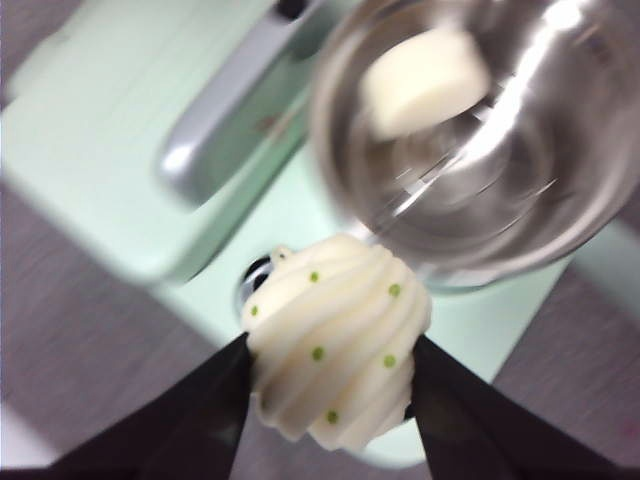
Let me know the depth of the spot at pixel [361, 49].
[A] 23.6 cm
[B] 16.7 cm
A
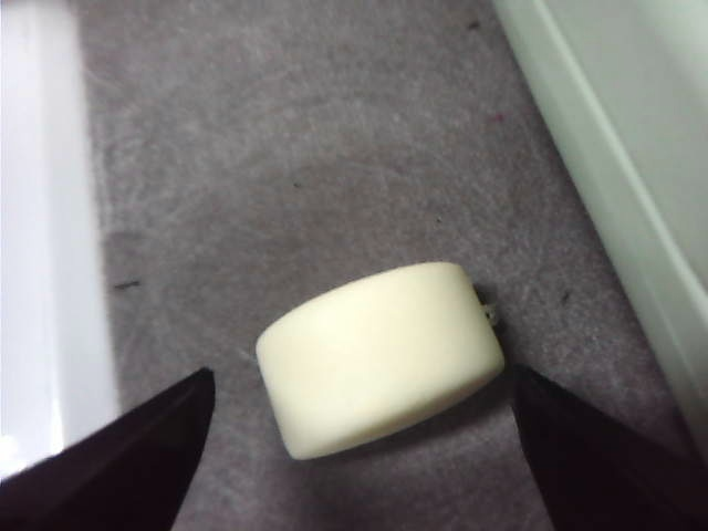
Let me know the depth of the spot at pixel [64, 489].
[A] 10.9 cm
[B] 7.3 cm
B
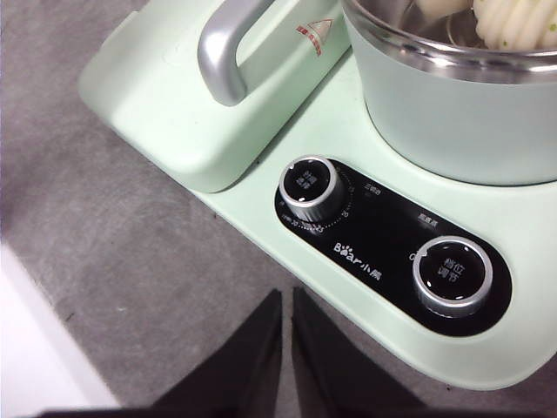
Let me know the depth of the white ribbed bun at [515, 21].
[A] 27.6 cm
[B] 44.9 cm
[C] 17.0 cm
C
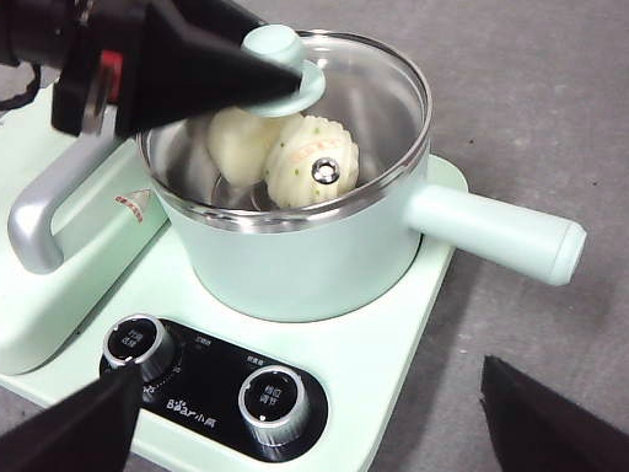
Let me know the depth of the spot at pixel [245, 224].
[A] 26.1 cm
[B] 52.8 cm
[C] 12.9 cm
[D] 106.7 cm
A
